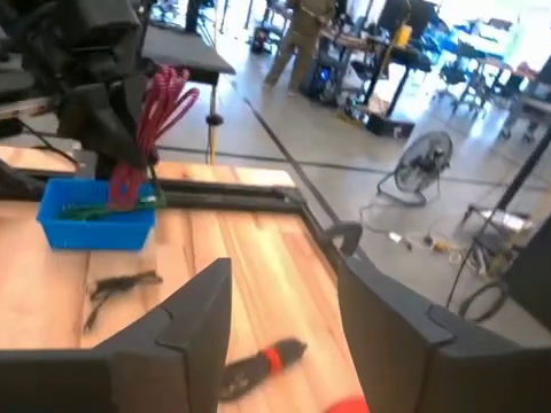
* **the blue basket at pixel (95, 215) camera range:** 52 cm
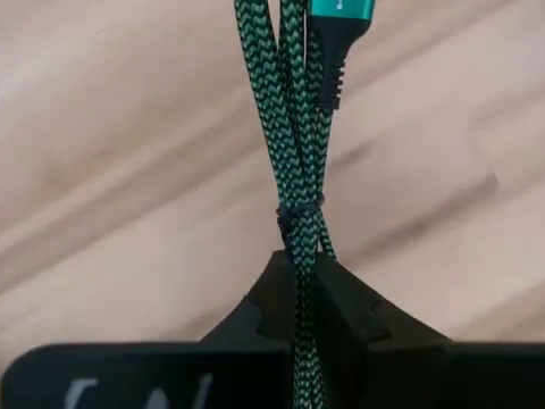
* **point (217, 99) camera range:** 16 cm
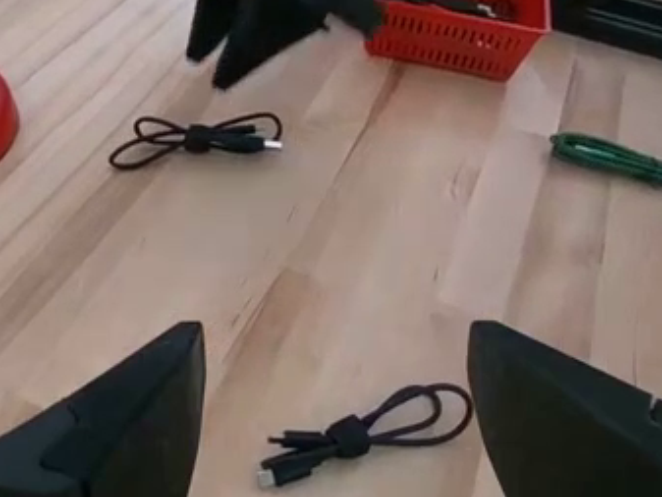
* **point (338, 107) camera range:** 50 cm
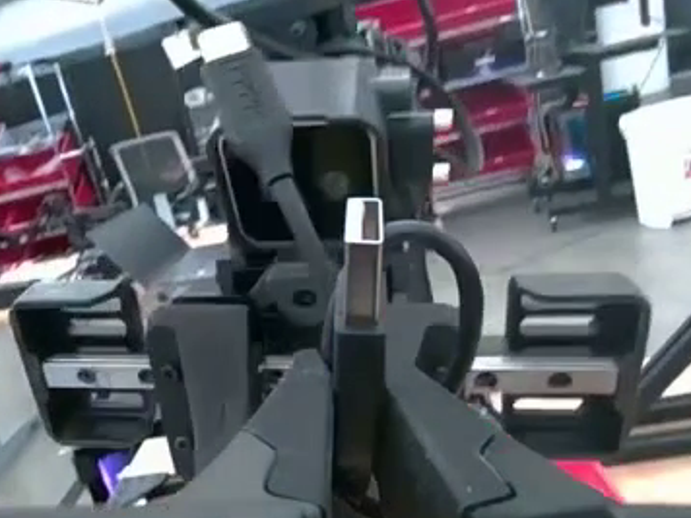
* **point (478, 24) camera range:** 431 cm
